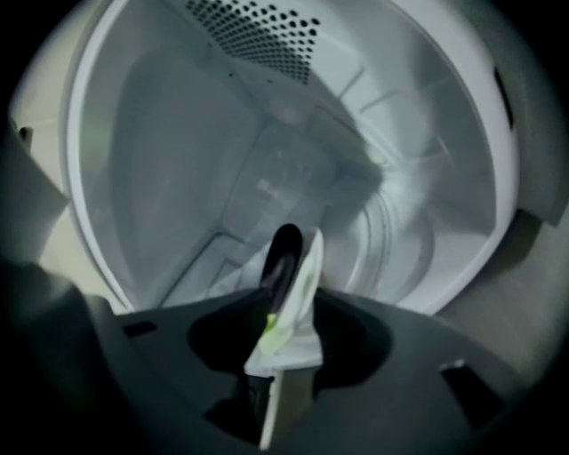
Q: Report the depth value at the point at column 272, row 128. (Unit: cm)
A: Around 20.7cm.
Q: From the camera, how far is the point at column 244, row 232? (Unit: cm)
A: Around 32.0cm.
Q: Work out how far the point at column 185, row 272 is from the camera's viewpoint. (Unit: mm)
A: Around 190mm.
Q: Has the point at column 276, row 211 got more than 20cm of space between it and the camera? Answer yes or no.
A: Yes.
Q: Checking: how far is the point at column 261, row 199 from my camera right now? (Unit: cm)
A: Around 27.8cm.
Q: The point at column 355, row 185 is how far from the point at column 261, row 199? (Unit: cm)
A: Around 18.5cm.
